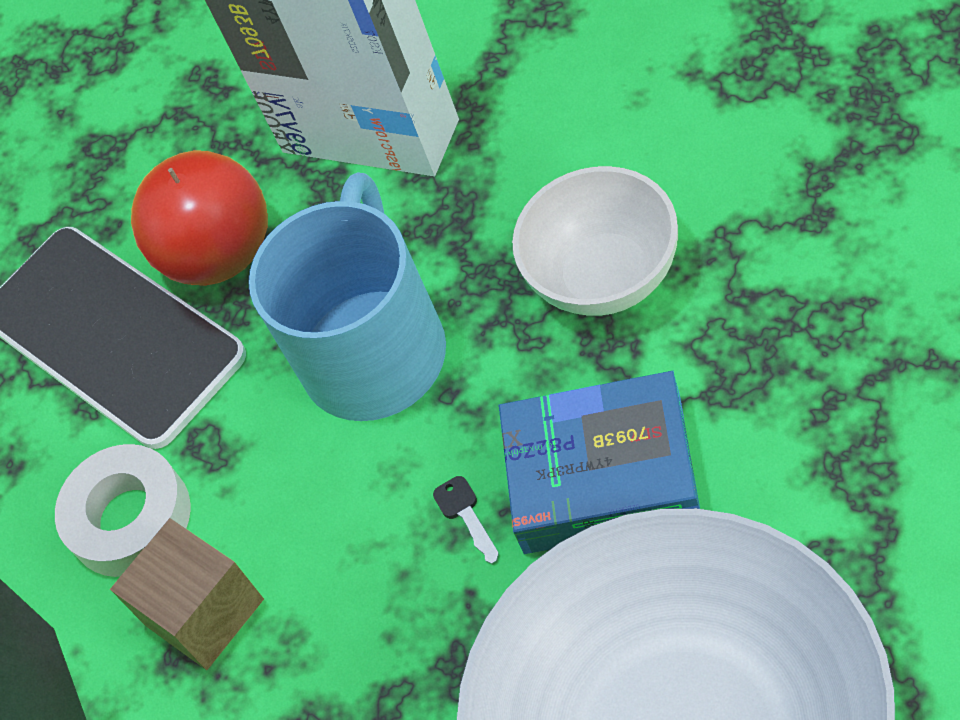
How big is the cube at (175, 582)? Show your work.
Real span ~ 6.0 cm
Opposite edges: (140, 553), (237, 632)
Apparent span = sqrt((237 - 140)**2 + (632 - 553)**2) = 125 px
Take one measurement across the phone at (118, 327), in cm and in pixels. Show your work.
Real span ~ 7.4 cm
Opposite edges: (72, 391), (153, 282)
Apparent span = sqrt((153 - 72)**2 + (391 - 282)**2) = 136 px
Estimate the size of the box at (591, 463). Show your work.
Real span ~ 8.6 cm
Opposite edges: (507, 480), (688, 444)
Apparent span = sqrt((688 - 507)**2 + (480 - 444)**2) = 185 px
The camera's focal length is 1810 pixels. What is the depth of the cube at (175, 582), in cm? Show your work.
Distance from the camera = focal length * real span / apparent span = 1810 * 6.0 / 125 = 86.9 cm
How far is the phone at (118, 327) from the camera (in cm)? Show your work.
Distance from the camera = focal length * real span / apparent span = 1810 * 7.4 / 136 = 98.5 cm
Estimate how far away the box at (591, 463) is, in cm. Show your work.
Distance from the camera = focal length * real span / apparent span = 1810 * 8.6 / 185 = 84.1 cm
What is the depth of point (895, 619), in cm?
80.2
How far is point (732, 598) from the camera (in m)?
0.81
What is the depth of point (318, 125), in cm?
98.0
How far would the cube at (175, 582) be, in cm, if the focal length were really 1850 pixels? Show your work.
Distance from the camera = focal length * real span / apparent span = 1850 * 6.0 / 125 = 88.8 cm
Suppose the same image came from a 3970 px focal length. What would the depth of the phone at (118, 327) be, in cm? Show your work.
Distance from the camera = focal length * real span / apparent span = 3970 * 7.4 / 136 = 216.0 cm
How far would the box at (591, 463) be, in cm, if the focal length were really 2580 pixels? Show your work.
Distance from the camera = focal length * real span / apparent span = 2580 * 8.6 / 185 = 119.9 cm
